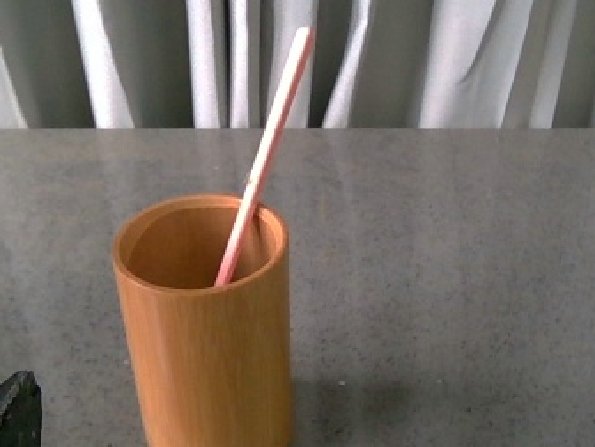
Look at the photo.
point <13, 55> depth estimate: 677 millimeters.
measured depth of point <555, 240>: 550 millimeters.
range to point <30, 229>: 561 millimeters.
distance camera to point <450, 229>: 561 millimeters.
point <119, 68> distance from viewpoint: 677 millimeters.
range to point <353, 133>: 703 millimeters.
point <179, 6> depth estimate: 673 millimeters.
